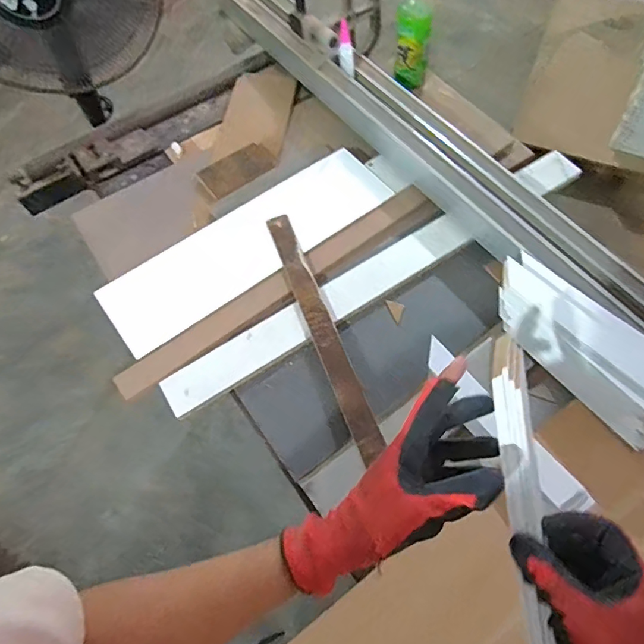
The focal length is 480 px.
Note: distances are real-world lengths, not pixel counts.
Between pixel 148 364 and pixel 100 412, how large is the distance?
3.560 feet

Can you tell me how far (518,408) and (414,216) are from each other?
507 millimetres

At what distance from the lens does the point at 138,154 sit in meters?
0.936

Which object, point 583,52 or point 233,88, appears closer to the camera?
point 233,88

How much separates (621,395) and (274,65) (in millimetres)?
891

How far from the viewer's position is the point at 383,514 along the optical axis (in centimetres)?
34.0

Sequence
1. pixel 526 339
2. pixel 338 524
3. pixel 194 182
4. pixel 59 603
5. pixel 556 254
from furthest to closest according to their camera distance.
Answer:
1. pixel 194 182
2. pixel 556 254
3. pixel 526 339
4. pixel 338 524
5. pixel 59 603

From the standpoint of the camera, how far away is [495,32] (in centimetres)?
219.5

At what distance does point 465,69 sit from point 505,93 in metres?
0.265

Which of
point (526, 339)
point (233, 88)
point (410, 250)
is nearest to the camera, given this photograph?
point (526, 339)

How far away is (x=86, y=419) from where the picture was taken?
65.02 inches

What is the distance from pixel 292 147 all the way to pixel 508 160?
40.6 cm

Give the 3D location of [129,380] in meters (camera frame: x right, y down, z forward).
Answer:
(-0.272, 0.084, 0.699)

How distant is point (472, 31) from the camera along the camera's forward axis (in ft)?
7.339

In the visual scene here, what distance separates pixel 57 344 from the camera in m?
1.792

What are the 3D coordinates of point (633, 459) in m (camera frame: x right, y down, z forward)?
(0.390, 0.173, 0.564)

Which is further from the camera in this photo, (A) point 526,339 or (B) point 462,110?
(B) point 462,110

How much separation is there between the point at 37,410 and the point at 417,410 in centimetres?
171.7

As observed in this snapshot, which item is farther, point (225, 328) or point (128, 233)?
point (128, 233)

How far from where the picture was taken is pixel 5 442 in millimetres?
1659

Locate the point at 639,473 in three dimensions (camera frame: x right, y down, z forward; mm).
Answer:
(391, 186, 554)

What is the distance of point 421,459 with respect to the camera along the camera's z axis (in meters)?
0.369

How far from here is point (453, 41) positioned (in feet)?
7.430
